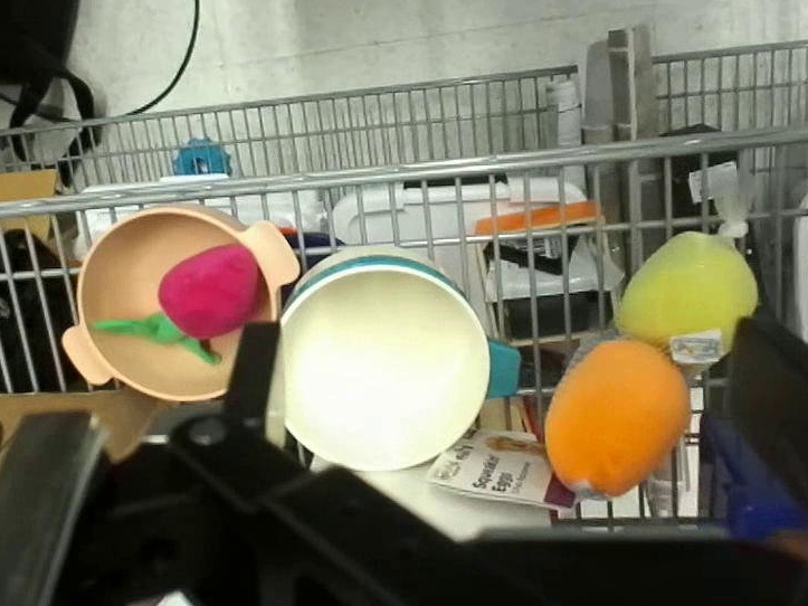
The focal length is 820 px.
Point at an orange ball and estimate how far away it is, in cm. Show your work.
Position in the image: (619, 412)
Opposite edges: (556, 474), (671, 360)
Size in pixels = √((671 − 556)² + (474 − 360)²) = 162 px
True size ≈ 8.1 cm
Depth = focal length × true size ÷ size in pixels = 820 × 8.1 ÷ 162 = 41.0 cm
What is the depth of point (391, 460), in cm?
46.8
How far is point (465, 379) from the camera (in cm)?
47.8
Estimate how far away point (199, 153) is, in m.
1.184
